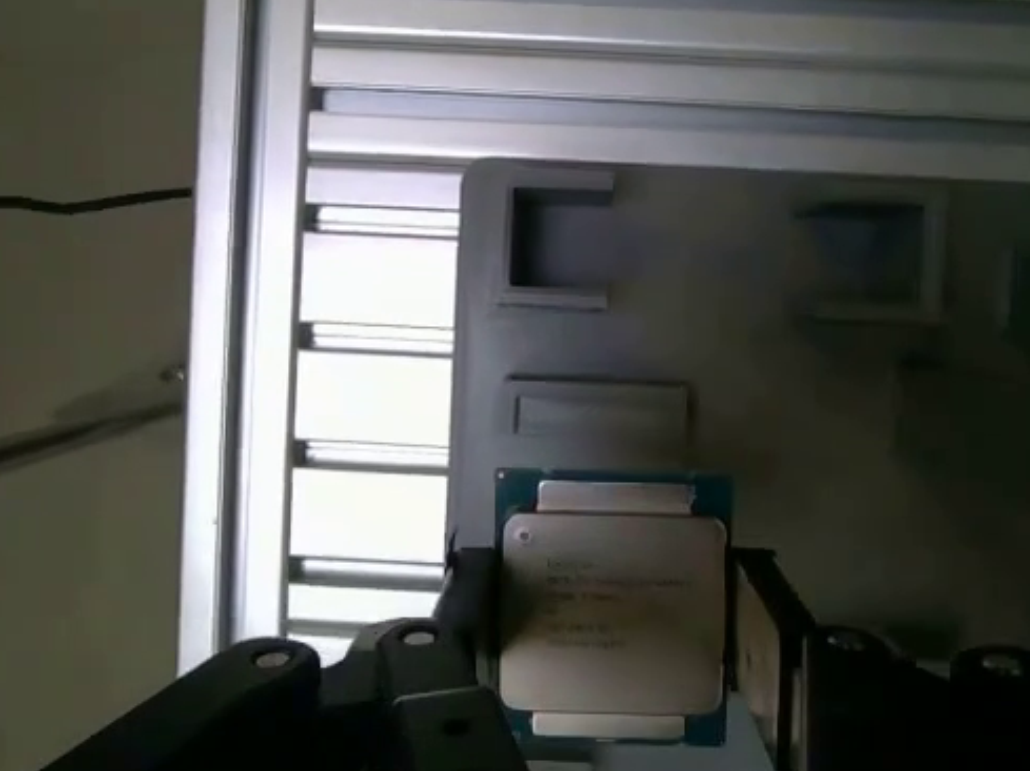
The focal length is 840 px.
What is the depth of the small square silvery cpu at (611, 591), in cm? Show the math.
Real span ≈ 5.0 cm
Edges: (608, 740), (614, 474)
Span in the image = √((614 - 608)² + (740 - 474)²) = 266 px
Distance from the camera = focal length × real span / span in the image = 840 × 5.0 / 266 = 15.8 cm
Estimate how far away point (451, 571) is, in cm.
14.8
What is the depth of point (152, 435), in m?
1.106
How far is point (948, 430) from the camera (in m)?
0.232
